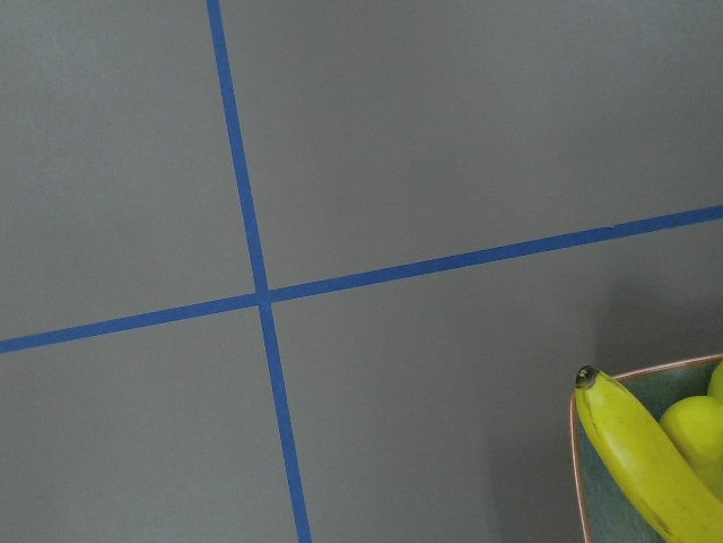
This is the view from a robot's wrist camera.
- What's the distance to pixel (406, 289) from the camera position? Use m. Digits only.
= 0.403
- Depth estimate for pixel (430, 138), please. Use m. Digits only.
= 0.407
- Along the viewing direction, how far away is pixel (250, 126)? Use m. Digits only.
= 0.418
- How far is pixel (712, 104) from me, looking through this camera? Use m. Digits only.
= 0.391
